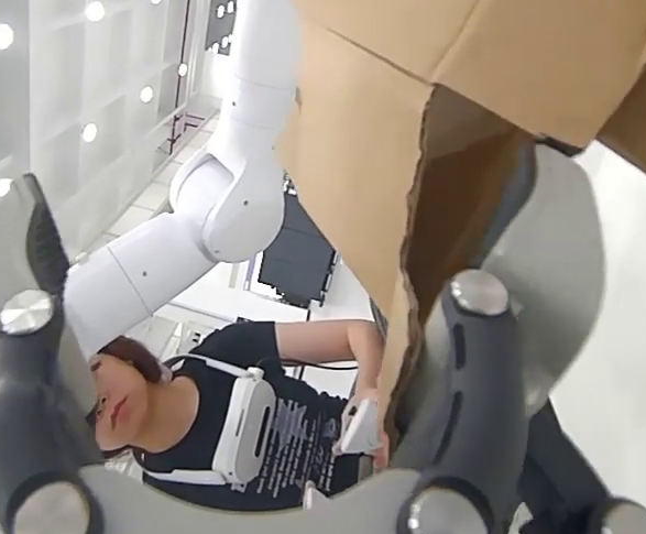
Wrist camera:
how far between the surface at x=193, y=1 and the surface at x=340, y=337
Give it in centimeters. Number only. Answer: 647.6
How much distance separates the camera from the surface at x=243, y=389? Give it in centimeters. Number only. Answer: 83.3
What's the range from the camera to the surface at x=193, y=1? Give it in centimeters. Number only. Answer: 612.0
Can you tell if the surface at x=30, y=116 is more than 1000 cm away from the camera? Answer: No
